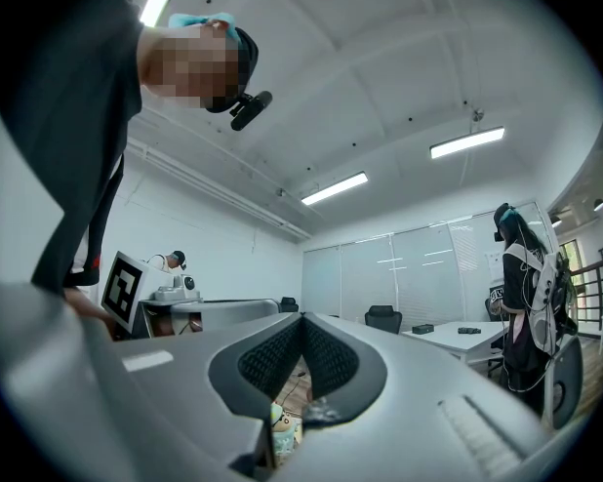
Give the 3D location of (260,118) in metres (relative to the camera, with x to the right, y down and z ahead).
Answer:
(-0.666, -1.936, 1.896)

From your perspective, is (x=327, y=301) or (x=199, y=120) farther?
(x=327, y=301)

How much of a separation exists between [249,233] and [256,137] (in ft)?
6.096

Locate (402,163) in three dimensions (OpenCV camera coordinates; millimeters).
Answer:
(1869, -1445, 2224)

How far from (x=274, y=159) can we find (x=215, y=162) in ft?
3.891

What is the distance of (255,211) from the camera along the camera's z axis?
2.691 m

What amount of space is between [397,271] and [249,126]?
11.402ft

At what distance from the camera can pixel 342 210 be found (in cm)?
333.6

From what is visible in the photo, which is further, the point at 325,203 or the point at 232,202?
the point at 325,203

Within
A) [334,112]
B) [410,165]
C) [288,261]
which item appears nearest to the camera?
[334,112]

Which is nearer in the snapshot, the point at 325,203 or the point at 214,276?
the point at 214,276

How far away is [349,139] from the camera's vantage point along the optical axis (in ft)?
6.994

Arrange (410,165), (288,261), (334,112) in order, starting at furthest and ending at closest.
(288,261) → (410,165) → (334,112)

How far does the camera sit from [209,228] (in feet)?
7.854

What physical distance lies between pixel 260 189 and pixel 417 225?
3265 millimetres

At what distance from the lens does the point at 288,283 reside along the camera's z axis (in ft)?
11.146

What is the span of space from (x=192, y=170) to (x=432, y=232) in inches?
153.70

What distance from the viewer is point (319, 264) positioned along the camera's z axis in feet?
10.941

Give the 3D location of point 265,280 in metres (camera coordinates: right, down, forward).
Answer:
(-0.753, 0.835, 3.019)

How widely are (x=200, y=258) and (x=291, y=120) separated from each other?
266.3 centimetres

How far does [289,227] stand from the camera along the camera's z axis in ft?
10.765

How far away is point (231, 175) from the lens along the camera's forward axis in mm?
2758

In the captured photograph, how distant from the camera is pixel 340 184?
2.062 m
